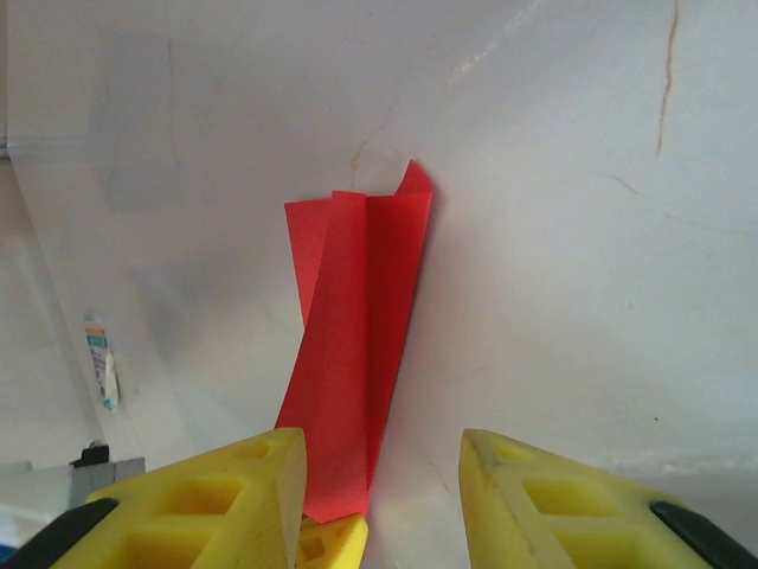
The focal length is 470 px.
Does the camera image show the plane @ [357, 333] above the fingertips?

Yes

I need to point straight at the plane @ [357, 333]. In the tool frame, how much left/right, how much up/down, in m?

Left 0.010 m, then down 0.024 m

